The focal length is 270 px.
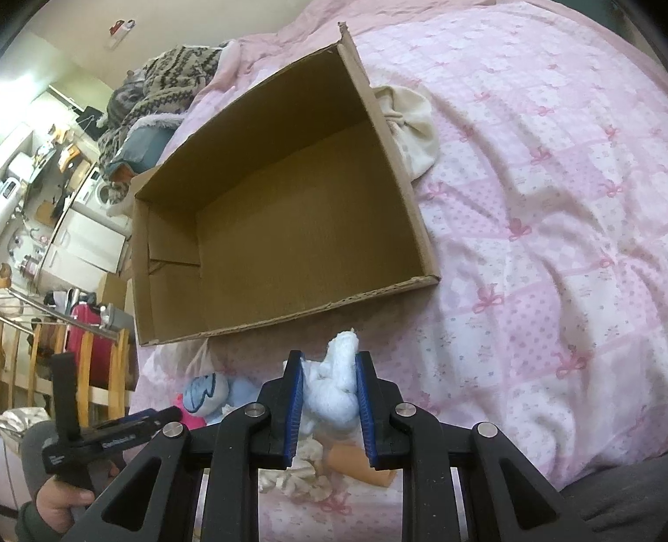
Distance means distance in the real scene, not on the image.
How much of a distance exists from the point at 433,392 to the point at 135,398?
442 mm

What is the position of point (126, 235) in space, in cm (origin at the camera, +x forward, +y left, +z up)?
(225.3, 221.9, 43.6)

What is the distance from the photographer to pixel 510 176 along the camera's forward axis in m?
0.206

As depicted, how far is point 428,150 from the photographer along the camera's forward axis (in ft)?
0.839

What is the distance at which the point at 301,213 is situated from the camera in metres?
0.265

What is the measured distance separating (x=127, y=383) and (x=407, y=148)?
5.606ft

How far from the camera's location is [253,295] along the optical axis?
0.915 ft

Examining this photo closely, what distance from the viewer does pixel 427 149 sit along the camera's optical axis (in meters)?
0.256

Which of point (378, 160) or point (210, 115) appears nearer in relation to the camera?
point (378, 160)

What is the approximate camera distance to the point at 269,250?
0.278 m

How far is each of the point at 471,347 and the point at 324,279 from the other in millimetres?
140

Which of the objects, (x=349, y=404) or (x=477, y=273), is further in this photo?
(x=477, y=273)

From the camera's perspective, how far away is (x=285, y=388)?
3.32 inches

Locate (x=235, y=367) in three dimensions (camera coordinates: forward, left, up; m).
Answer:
(0.259, 0.105, -0.101)

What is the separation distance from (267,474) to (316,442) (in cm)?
4.6

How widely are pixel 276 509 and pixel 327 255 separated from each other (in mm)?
234

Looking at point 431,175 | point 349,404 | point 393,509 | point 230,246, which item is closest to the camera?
point 349,404

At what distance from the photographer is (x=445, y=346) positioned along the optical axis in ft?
0.552

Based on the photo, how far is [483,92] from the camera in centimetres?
25.7

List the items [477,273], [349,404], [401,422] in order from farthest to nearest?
1. [477,273]
2. [349,404]
3. [401,422]

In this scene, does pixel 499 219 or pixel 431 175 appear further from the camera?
pixel 431 175

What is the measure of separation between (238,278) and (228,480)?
0.880 ft

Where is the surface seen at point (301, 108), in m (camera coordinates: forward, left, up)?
(0.212, 0.028, 0.149)
